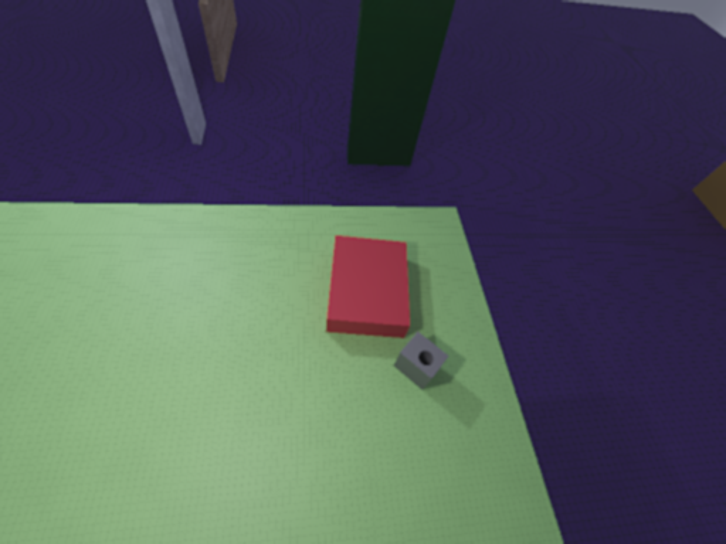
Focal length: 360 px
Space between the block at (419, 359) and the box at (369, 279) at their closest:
17 mm
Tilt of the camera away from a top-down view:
35 degrees
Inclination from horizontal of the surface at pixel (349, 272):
0 degrees
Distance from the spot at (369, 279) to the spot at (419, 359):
161 mm
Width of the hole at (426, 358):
25 mm
